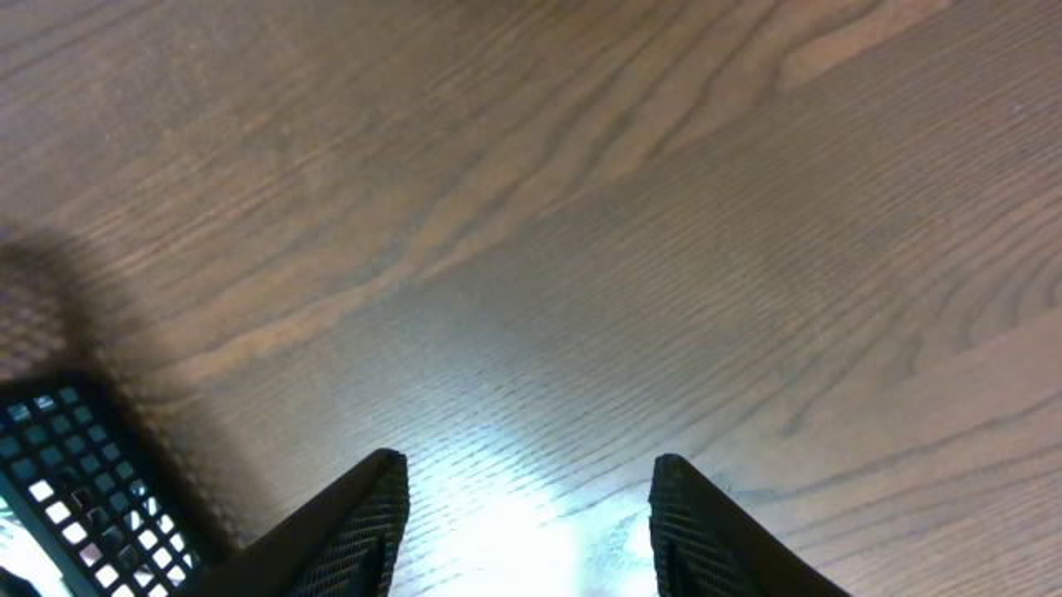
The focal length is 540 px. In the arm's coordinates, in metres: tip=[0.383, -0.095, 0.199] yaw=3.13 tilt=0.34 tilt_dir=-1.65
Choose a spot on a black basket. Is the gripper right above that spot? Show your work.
Black basket: pixel (97, 508)
Spot straight below the gripper: (519, 323)
Error right in the image ≈ -0.205 m
Error up in the image ≈ -0.085 m
Image right, in the arm's axes = (cos(yaw), sin(yaw)) = (cos(3.13), sin(3.13)) = (-1.000, 0.012)
Image up, in the arm's axes = (-sin(yaw), cos(yaw)) = (-0.012, -1.000)
Move = error right * image right + error up * image up = -0.205 * (-1.000, 0.012) + (-0.085) * (-0.012, -1.000) = (0.206, 0.083) m
Goal = tip + move = (0.383, -0.095) + (0.206, 0.083) = (0.589, -0.012) m
Length of the move = sqrt(0.206^2 + 0.083^2) = 0.222 m
Lined up (within 0.02 m)? 0.222 >= 0.02, so no
